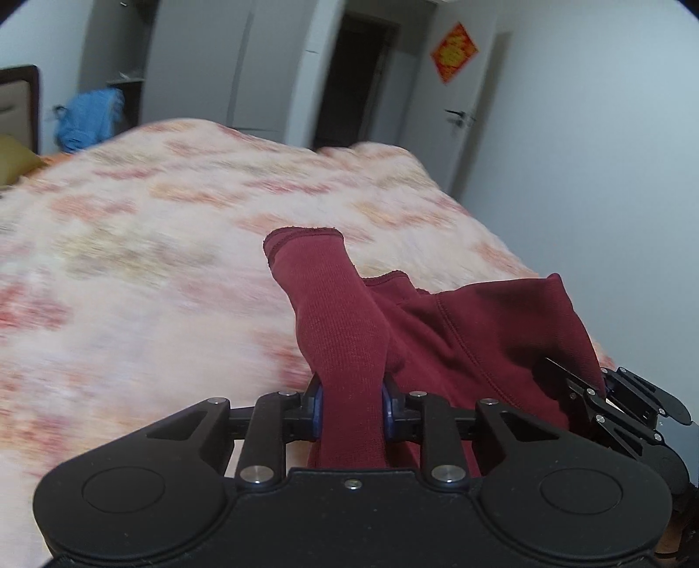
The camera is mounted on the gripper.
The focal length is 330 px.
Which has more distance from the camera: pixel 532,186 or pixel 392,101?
pixel 392,101

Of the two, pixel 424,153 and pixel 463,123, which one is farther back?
pixel 424,153

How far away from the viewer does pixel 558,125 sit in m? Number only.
1.50

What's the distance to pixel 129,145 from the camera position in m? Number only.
0.97

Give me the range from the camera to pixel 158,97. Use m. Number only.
1.91

